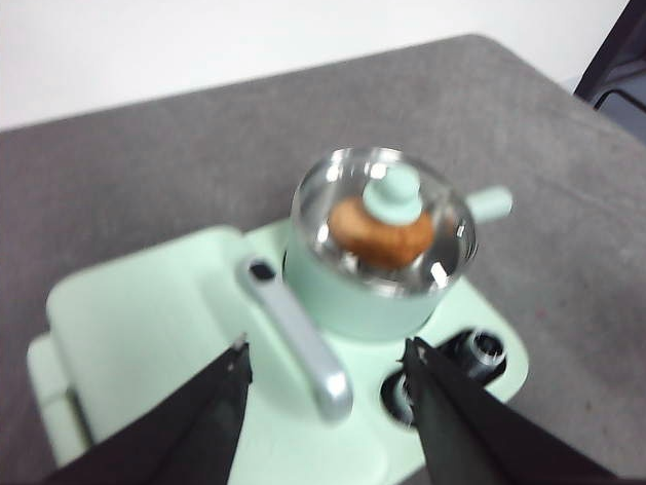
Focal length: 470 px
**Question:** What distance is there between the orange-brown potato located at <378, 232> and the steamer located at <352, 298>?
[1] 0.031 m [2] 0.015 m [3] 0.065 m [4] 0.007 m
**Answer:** [3] 0.065 m

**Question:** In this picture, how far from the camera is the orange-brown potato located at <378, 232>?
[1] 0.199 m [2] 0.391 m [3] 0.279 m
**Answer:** [2] 0.391 m

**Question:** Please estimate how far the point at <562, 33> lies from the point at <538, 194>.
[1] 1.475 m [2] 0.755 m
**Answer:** [2] 0.755 m

